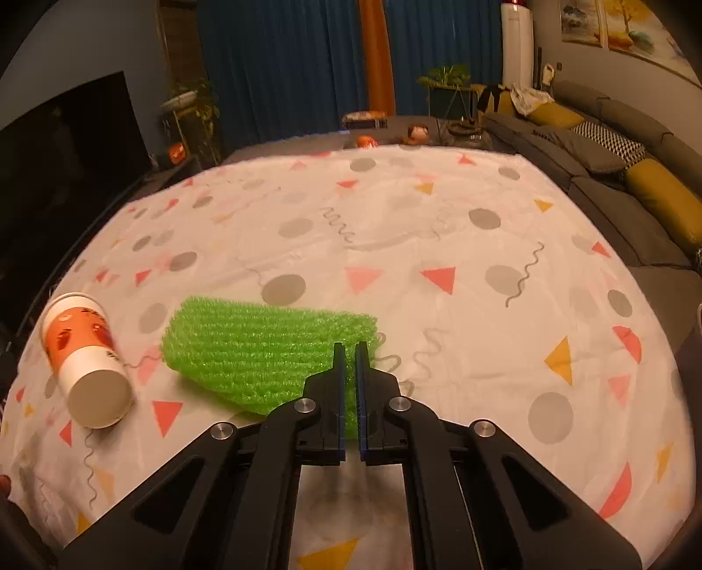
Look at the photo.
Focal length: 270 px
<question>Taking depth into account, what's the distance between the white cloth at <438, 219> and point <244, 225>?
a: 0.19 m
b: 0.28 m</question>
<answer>a</answer>
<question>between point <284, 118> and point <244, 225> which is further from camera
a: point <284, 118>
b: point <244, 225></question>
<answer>a</answer>
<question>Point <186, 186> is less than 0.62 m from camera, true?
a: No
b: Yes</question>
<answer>b</answer>
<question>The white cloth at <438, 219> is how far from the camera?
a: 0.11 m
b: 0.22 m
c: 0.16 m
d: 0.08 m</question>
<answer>b</answer>
